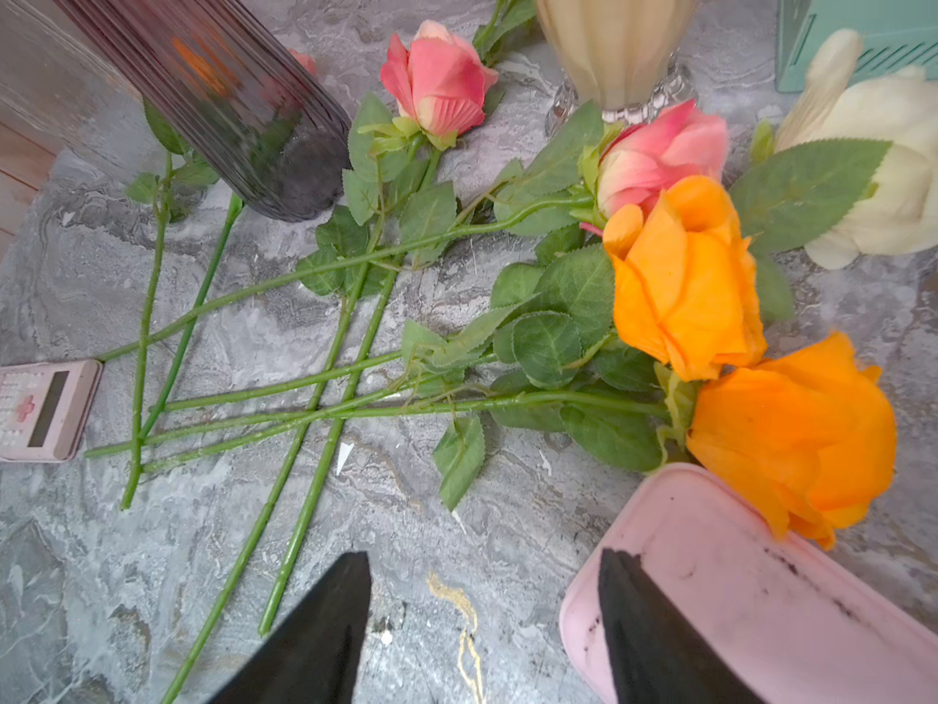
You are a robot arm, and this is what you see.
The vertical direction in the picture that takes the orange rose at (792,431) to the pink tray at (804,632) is down.
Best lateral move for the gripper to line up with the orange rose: right.
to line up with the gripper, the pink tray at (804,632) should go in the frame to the left.
